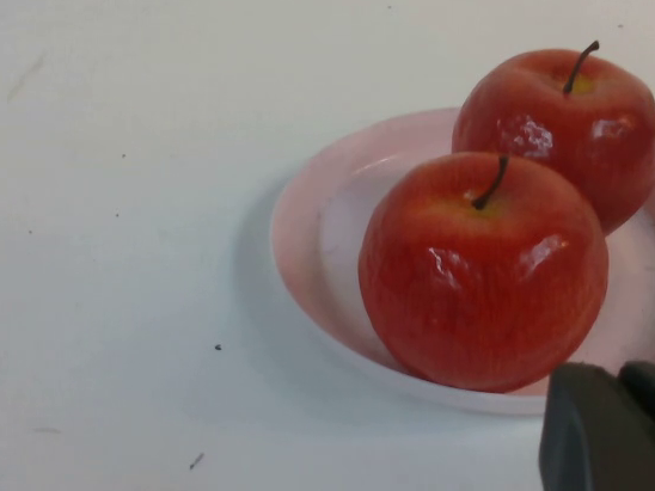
The distance between the lens and the surface at (112, 317) is 29.9 cm.
In this image, the depth of the surface at (641, 69) is roughly 44.1 cm.
Between the surface at (135, 118) and the surface at (116, 401), the one lying at greater depth is the surface at (135, 118).
Comparing the surface at (67, 442) and the surface at (90, 203), the more distant object is the surface at (90, 203).
The depth at the surface at (650, 19) is 49.2 cm.
